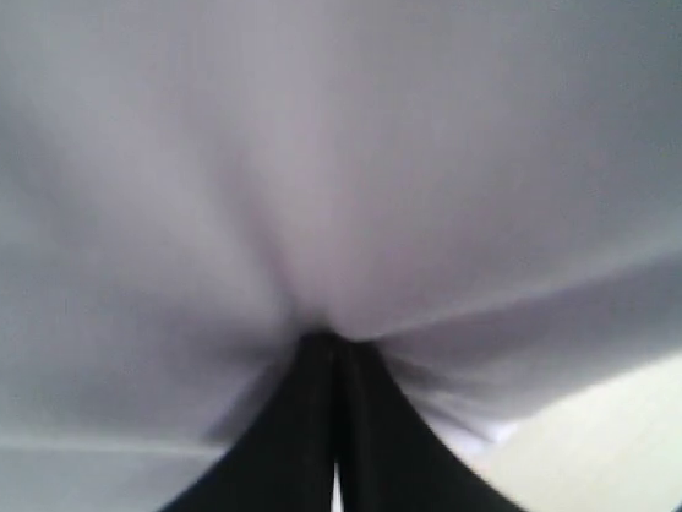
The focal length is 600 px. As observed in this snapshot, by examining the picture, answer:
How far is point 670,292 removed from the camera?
130 mm

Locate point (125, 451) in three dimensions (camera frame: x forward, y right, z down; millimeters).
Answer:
(129, -45, 40)

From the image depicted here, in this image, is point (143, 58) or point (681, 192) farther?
point (681, 192)

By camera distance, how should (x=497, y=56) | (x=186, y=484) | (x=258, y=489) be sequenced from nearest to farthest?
(x=258, y=489)
(x=497, y=56)
(x=186, y=484)

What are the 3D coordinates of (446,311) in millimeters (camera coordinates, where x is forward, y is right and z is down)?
(121, 21, 11)

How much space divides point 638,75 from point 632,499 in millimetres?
135

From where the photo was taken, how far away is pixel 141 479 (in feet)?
0.443

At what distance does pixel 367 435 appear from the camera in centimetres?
8.2

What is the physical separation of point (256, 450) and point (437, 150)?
5.4cm

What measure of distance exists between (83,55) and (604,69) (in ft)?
0.256

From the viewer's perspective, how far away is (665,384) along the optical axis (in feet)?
0.492

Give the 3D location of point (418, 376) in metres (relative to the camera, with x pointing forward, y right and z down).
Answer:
(0.131, 0.016, 0.026)

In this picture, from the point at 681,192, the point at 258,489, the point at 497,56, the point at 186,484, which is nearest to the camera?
the point at 258,489

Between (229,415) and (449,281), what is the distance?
0.175 feet

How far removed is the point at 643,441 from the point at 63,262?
0.485ft

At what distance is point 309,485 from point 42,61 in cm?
6.4

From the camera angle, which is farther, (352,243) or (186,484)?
(186,484)

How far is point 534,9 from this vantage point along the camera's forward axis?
0.088m

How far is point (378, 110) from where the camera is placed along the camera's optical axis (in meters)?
0.093

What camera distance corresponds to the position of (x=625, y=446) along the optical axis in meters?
0.163

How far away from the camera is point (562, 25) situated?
90 millimetres

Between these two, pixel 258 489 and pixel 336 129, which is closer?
pixel 258 489

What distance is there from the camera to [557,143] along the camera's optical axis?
0.336 ft
